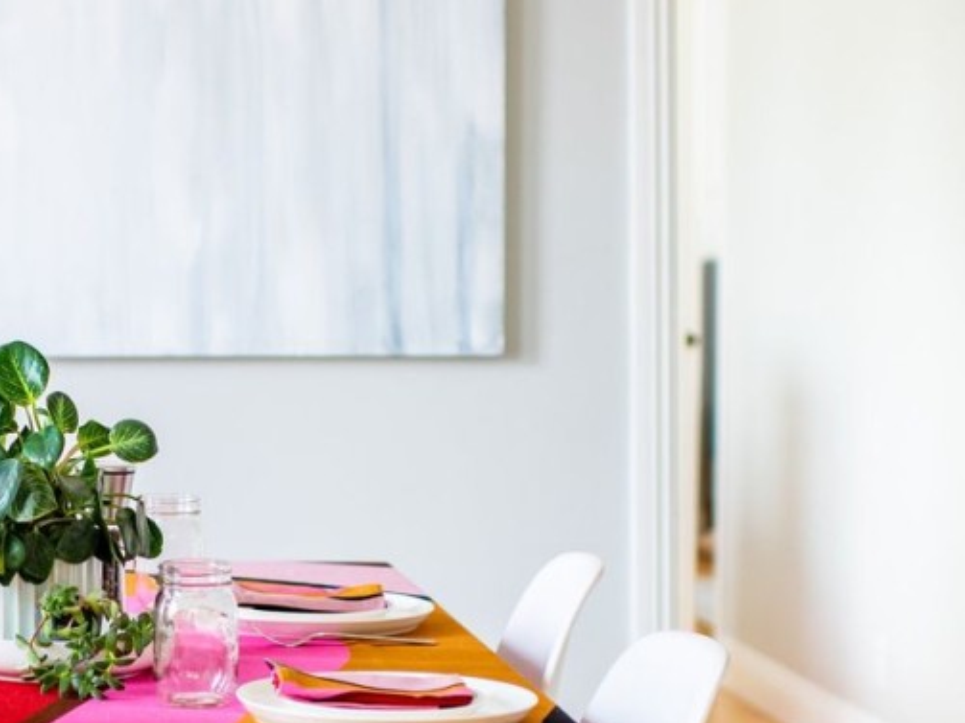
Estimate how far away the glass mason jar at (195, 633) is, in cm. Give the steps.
Edges: (196, 558), (195, 708)
Physical size ≈ 14.1 cm
Size in the image = sqrt((196 - 195)^2 + (708 - 558)^2) = 150 px
Focal length ≈ 2520 px
Distance from the camera = focal length * physical size / size in the image = 2520 * 14.1 / 150 = 236.9 cm
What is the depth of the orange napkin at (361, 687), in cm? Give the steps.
Edges: (272, 682), (474, 697)
Physical size ≈ 18.6 cm
Size in the image = sqrt((474 - 272)^2 + (697 - 682)^2) = 203 px
Distance from the camera = focal length * physical size / size in the image = 2520 * 18.6 / 203 = 230.9 cm
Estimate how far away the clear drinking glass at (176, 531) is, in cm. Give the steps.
Edges: (172, 493), (172, 561)
Physical size ≈ 7.7 cm
Size in the image = 561 - 493 = 68 px
Distance from the camera = focal length * physical size / size in the image = 2520 * 7.7 / 68 = 285.4 cm
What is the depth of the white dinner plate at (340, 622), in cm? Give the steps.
Edges: (240, 627), (433, 610)
Physical size ≈ 22.1 cm
Size in the image = sqrt((433 - 240)^2 + (627 - 610)^2) = 194 px
Distance from the camera = focal length * physical size / size in the image = 2520 * 22.1 / 194 = 287.1 cm
